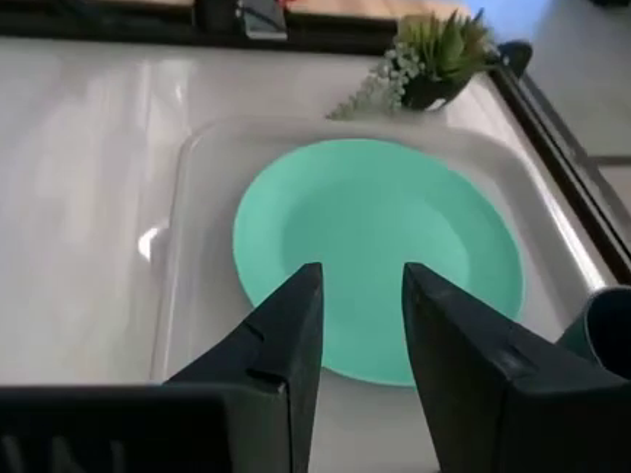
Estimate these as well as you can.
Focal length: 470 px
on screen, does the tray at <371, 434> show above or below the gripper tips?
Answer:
below
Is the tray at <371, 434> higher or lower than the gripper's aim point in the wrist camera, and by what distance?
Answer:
19.3 centimeters down
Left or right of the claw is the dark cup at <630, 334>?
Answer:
right
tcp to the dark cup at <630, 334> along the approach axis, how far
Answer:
16.5 centimeters
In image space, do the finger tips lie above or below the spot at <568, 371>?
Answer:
above
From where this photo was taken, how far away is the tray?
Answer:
31.2 centimeters
